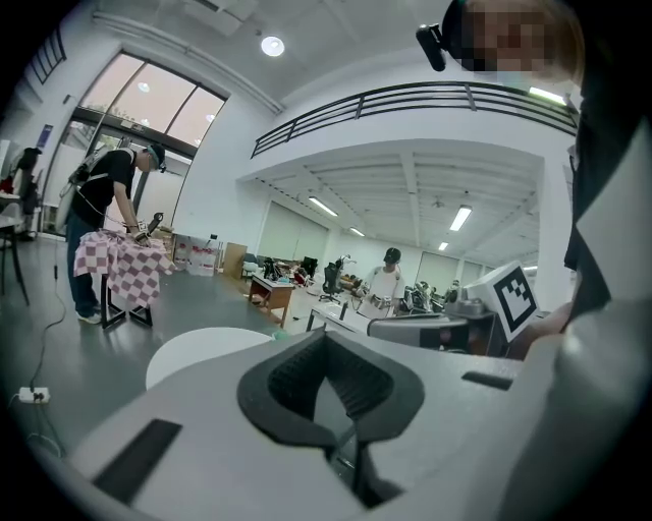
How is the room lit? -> Brightly, by ceiling lights
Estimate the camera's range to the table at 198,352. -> 0.37 m
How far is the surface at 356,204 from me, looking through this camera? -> 3.93 m
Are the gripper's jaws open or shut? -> Open
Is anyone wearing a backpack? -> Yes, the person standing at the left is wearing one.
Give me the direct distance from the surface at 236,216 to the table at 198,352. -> 4.15 m
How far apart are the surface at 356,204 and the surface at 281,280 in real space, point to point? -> 2.87 m
